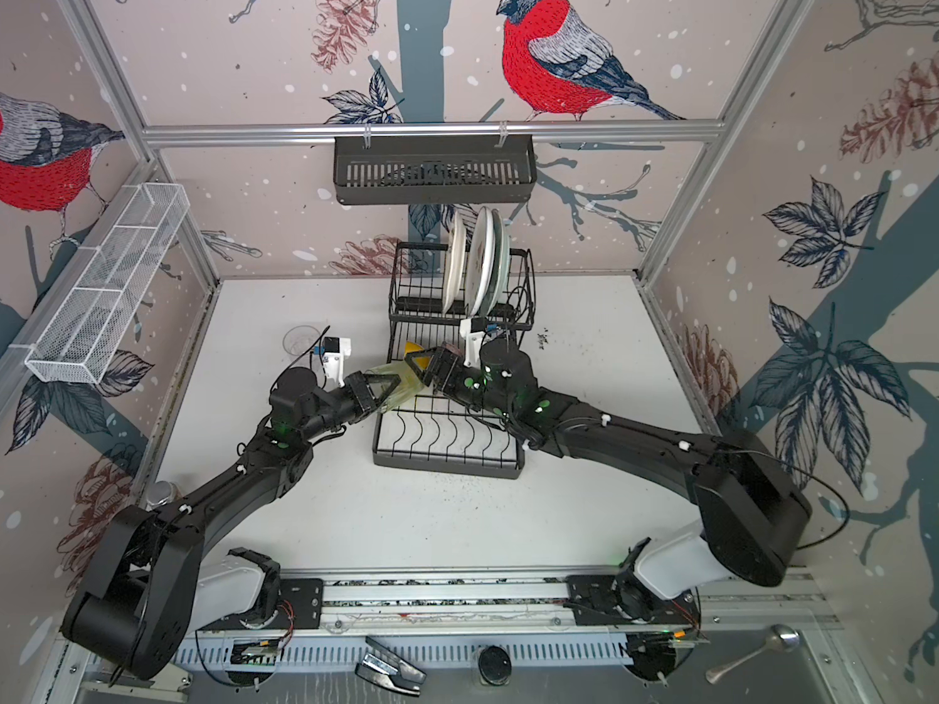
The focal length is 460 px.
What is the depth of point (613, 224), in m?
1.159
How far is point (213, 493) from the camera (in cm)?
51.1
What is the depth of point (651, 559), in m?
0.621
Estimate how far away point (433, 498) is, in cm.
86.1
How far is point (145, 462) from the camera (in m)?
0.961
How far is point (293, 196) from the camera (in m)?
1.092
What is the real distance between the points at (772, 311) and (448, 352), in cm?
60.5
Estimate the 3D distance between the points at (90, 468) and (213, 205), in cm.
61.9
